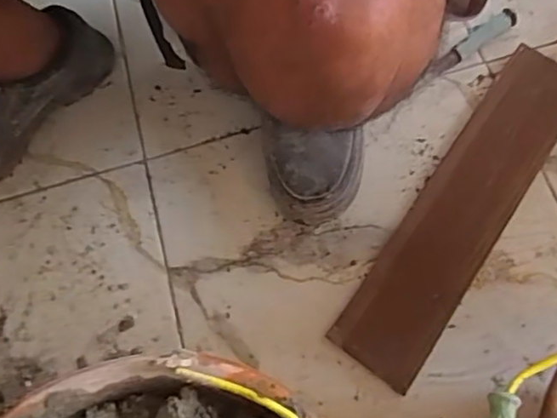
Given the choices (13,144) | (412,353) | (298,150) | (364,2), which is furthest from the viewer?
(13,144)

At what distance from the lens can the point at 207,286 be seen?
1.995ft

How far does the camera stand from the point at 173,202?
65.0cm

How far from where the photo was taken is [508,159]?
60.7 centimetres

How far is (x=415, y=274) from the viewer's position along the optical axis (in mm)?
575

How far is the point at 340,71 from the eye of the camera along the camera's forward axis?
0.811ft

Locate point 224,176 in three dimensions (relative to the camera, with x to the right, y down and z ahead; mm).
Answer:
(-57, -35, 652)

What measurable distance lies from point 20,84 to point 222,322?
12.56 inches

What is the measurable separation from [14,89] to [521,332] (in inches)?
21.88

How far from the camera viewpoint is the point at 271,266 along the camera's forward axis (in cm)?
60.7

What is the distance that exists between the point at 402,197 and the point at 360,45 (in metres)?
0.394

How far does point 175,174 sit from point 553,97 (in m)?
0.417

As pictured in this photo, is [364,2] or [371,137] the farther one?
[371,137]

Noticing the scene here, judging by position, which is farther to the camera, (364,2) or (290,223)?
(290,223)

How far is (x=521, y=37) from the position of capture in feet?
2.288

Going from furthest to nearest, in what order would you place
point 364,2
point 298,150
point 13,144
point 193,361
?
1. point 13,144
2. point 298,150
3. point 193,361
4. point 364,2

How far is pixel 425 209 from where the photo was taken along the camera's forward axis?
0.609 meters

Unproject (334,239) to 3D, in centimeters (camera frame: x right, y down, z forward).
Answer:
(5.8, 3.1, 60.9)

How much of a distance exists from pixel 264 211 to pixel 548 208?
0.963 ft

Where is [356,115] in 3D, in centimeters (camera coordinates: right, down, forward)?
(3.8, -4.6, 29.0)

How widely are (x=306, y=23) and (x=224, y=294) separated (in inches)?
15.83

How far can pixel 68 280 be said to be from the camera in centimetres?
62.5

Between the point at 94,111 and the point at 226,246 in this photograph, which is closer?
the point at 226,246
